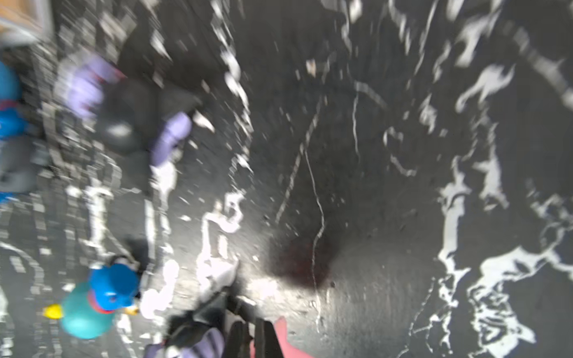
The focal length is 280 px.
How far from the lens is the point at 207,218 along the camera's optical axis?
0.489 feet

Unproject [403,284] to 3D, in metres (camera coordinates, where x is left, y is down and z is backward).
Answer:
(-0.057, 0.049, -0.146)

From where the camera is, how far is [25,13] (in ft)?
0.422

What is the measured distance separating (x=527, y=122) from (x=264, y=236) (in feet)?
0.422

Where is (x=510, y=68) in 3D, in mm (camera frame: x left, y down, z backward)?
(-95, -45, -132)

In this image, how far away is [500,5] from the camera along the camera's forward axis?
0.129 metres

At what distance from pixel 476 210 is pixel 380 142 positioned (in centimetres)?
5.3

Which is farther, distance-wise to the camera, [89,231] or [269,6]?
[89,231]

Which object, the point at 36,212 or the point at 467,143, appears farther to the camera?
the point at 36,212

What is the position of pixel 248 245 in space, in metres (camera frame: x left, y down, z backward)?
(0.022, 0.034, -0.149)

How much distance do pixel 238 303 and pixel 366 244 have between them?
76 millimetres

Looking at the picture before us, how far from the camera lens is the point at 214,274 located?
6.00 inches

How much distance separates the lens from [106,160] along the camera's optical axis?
0.149 metres

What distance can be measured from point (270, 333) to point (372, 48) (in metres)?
0.121

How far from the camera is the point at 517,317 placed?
0.144 meters

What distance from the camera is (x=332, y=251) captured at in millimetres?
146

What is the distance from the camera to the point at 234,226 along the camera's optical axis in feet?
0.487

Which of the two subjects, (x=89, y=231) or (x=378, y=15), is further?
(x=89, y=231)

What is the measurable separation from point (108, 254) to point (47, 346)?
3.28 inches

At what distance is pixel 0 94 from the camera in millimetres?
131

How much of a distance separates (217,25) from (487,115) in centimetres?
13.2
